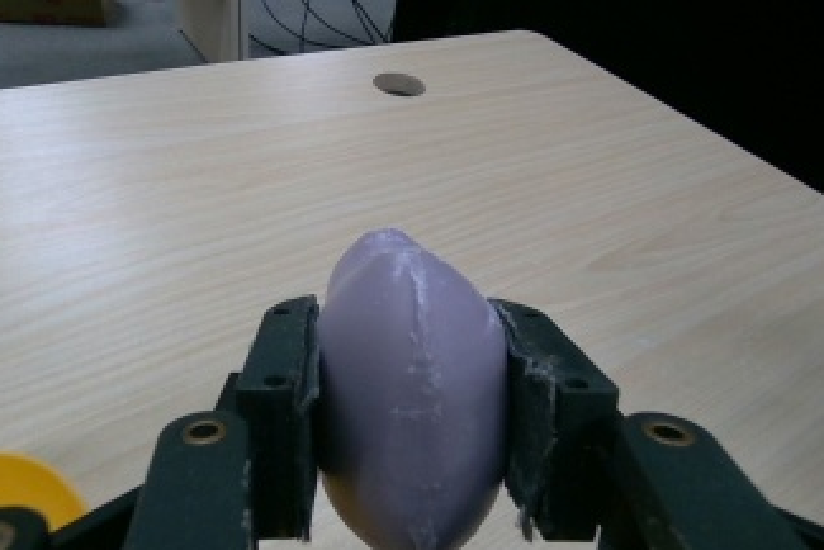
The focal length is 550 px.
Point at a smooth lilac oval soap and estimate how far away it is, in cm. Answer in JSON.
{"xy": [412, 416], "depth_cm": 7.6}
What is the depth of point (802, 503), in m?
0.257
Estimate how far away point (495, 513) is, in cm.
23.6
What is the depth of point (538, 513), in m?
0.077
